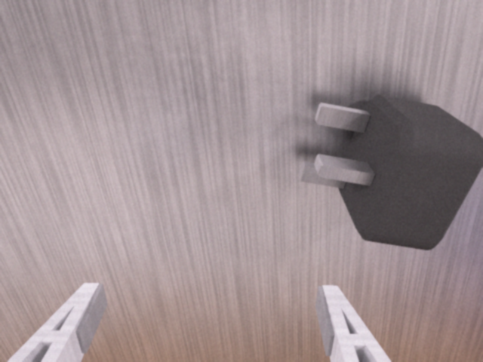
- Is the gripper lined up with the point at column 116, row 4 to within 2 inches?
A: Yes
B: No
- B: No
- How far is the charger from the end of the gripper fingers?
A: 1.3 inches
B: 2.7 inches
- B: 2.7 inches
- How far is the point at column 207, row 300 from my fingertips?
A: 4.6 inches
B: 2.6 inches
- B: 2.6 inches
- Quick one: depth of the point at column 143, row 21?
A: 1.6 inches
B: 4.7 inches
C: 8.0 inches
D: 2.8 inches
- B: 4.7 inches
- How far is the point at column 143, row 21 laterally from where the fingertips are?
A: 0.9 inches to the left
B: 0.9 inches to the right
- A: 0.9 inches to the left
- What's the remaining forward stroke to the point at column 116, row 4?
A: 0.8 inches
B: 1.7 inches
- B: 1.7 inches
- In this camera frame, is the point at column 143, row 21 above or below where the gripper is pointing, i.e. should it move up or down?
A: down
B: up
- B: up
